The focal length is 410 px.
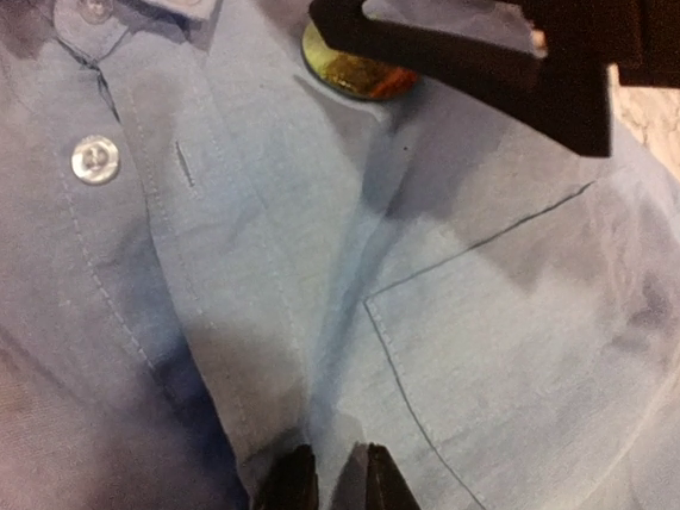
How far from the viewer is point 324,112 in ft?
0.413

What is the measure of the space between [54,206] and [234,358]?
0.192ft

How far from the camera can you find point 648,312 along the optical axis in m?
0.168

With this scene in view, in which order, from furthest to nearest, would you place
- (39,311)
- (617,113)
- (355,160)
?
(617,113) > (355,160) > (39,311)

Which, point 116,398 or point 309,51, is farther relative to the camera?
point 309,51

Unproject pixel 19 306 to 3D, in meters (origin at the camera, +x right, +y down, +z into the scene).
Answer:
(-0.074, 0.012, 0.073)

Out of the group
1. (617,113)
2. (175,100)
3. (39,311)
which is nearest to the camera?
(39,311)

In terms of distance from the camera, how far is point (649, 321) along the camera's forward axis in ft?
0.545

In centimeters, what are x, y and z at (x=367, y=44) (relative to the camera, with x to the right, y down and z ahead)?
(0.7, -5.2, 9.2)

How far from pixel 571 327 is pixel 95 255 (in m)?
0.166

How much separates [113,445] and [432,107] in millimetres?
149

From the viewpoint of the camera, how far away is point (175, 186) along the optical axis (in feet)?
0.322

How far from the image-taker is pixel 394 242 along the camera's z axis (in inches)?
4.86

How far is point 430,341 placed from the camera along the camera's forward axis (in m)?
0.117

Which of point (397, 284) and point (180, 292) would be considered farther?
point (397, 284)

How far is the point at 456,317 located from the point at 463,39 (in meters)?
0.082

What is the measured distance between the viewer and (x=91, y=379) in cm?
7.7

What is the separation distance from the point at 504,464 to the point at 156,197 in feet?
0.432

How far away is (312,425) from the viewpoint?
0.313 ft

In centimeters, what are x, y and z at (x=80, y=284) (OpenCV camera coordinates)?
(-6.1, 0.7, 8.2)

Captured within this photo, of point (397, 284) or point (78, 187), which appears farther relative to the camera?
point (397, 284)

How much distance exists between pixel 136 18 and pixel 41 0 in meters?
0.033

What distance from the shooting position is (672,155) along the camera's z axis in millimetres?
255
